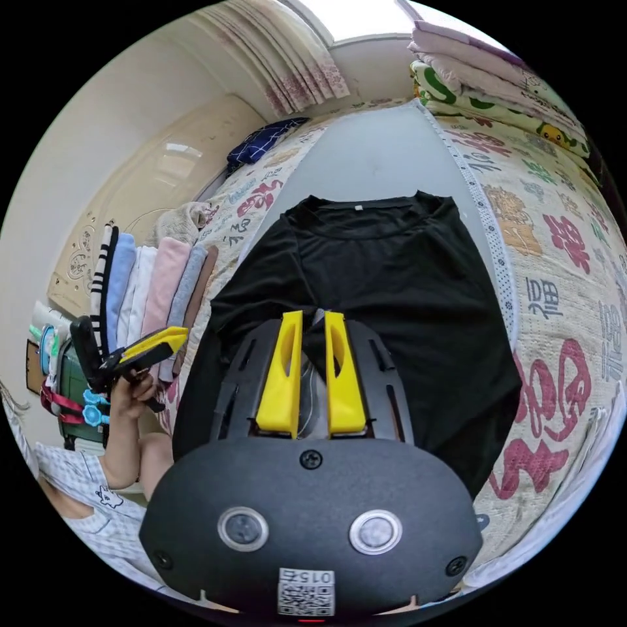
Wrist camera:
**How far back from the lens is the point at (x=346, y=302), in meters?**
approx. 0.248m

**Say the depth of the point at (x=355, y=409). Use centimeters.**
approx. 6.4cm

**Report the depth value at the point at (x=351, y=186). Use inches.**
approx. 13.8in

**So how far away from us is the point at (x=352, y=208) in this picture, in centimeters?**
approx. 31.0cm

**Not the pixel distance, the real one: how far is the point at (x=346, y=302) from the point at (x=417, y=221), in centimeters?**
approx. 17.3cm

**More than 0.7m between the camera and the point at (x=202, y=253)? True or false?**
false

